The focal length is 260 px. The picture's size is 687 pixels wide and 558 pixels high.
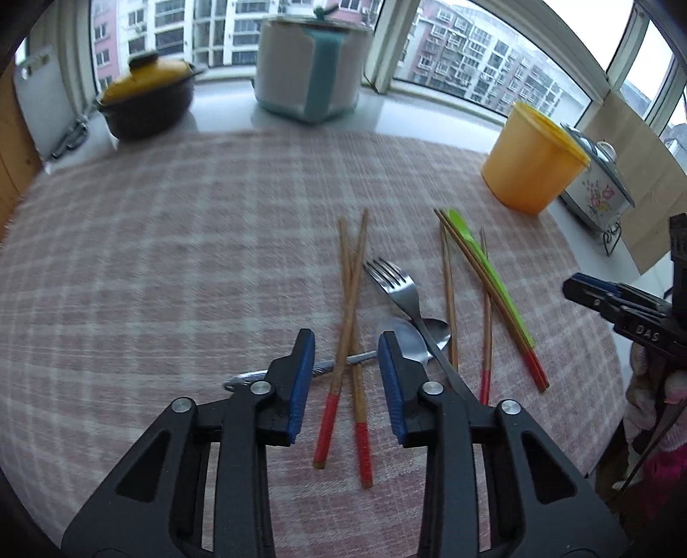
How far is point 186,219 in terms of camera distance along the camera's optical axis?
0.681 feet

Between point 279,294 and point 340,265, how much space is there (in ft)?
0.186

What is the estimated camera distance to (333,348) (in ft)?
0.591

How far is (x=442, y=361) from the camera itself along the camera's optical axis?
18.2cm

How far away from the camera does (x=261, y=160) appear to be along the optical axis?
0.268m

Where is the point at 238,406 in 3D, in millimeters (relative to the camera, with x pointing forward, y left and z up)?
(66, 31, -40)

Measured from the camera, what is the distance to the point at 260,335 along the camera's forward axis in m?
0.173

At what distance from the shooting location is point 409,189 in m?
0.294

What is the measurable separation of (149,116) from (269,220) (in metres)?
0.257

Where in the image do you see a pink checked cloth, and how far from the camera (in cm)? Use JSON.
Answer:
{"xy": [172, 258], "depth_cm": 18.6}

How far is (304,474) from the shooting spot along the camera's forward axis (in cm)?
12.9

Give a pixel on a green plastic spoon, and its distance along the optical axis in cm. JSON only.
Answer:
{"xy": [492, 273], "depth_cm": 24.2}

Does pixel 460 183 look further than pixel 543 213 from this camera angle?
No

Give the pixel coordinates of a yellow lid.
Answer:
(146,78)

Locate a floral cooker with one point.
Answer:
[597, 189]

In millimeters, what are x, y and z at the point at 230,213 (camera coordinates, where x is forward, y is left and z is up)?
(221, 104, 52)

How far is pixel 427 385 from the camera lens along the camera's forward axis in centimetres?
7.8

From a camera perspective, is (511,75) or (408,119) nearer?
(408,119)

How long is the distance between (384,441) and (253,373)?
99 mm

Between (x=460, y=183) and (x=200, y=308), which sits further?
(x=460, y=183)

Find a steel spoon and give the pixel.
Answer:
(404, 339)

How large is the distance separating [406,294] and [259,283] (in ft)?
0.367

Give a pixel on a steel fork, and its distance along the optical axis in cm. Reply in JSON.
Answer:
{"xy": [399, 292], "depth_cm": 19.9}
